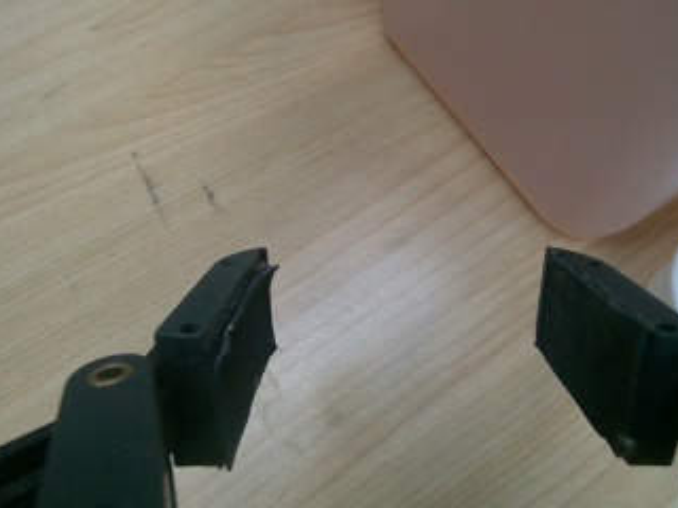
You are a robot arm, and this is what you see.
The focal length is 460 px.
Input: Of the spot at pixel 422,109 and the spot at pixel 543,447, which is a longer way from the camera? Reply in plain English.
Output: Depth comparison of the spot at pixel 422,109 and the spot at pixel 543,447: the farther is the spot at pixel 422,109.
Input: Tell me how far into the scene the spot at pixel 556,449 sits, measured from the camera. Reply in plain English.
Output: The spot at pixel 556,449 appears at a camera distance of 147 mm.
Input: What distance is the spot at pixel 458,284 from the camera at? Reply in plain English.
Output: The picture puts the spot at pixel 458,284 at a depth of 169 mm.
